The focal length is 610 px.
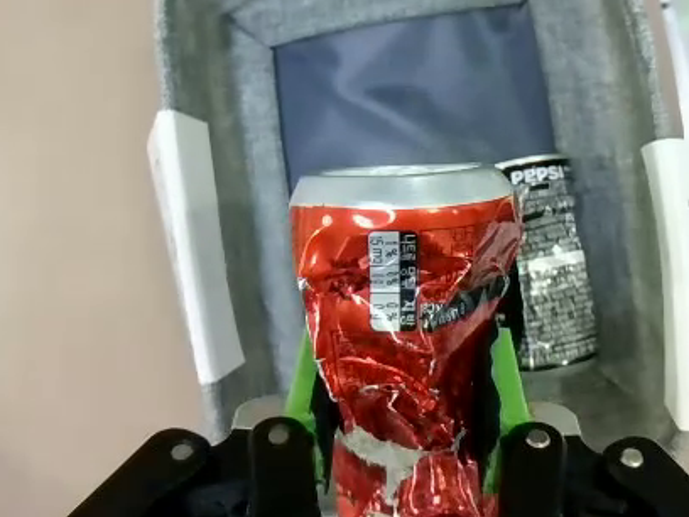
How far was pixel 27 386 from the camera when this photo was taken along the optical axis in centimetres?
36.4

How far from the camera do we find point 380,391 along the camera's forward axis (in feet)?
0.41

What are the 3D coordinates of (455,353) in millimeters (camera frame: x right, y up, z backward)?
(23, -20, -124)

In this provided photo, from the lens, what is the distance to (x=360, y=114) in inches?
13.69

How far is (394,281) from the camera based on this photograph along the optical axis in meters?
0.12

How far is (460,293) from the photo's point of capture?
122mm

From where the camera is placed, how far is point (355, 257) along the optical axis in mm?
121

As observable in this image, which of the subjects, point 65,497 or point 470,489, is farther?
point 65,497

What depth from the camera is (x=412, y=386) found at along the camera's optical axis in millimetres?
124

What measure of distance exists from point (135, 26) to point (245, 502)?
34.9 cm

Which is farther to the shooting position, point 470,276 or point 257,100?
point 257,100

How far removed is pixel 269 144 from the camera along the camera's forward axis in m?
0.35

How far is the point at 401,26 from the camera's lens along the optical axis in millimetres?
339

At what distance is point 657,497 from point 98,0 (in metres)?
0.42

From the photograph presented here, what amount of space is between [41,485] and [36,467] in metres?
0.01

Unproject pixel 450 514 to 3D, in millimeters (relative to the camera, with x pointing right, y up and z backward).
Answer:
(24, -59, -131)

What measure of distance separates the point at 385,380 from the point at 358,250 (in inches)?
1.09

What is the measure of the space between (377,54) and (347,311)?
25.7 centimetres

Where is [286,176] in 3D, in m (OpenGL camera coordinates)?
(-0.034, 0.048, -0.354)

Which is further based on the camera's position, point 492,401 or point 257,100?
point 257,100

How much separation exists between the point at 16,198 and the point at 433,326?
13.75 inches
